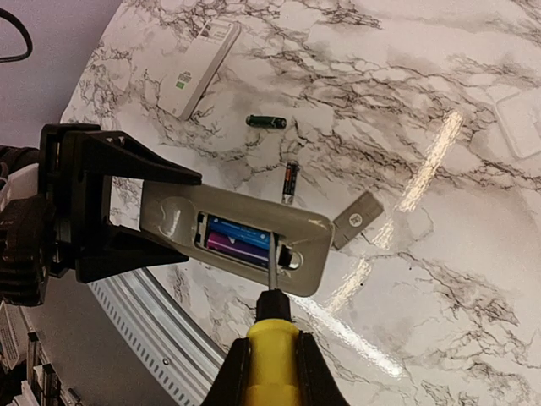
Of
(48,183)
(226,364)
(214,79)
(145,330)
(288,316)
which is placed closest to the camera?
(226,364)

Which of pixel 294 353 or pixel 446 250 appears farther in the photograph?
pixel 446 250

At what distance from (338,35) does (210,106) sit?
6.56 inches

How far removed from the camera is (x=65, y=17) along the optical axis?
1.438 ft

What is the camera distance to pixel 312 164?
0.27 meters

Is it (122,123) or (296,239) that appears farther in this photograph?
(122,123)

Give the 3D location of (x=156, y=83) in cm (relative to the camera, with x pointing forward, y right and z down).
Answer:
(38.1, -15.5, -17.0)

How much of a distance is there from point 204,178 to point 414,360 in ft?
0.94

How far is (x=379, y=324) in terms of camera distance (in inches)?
9.00

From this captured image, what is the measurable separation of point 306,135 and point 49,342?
0.75 metres

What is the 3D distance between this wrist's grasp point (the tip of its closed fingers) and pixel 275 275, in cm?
3.6

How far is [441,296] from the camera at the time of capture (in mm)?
207

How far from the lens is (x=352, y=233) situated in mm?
247

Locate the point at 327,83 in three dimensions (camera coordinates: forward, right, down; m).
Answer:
(0.266, 0.062, -0.115)

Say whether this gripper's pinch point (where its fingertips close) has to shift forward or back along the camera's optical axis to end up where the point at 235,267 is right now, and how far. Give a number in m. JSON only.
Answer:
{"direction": "forward", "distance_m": 0.075}

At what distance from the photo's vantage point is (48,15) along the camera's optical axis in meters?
0.41

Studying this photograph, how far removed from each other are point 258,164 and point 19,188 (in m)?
0.22

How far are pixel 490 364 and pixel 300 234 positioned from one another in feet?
0.73

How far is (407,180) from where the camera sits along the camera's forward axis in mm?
228

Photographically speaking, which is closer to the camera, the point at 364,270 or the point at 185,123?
the point at 364,270

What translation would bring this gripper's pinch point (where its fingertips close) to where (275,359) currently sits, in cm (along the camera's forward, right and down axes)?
(-1.6, 0.1, -0.4)

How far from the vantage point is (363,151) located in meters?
0.25

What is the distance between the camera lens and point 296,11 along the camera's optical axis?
0.944 ft

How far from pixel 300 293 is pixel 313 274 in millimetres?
14

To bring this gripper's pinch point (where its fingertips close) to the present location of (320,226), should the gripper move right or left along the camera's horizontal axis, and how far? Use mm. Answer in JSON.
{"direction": "right", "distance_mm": 27}

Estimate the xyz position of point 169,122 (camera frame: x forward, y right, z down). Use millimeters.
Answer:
(359, -124, -103)

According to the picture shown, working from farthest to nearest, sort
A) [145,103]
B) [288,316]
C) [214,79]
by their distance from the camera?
[145,103]
[214,79]
[288,316]
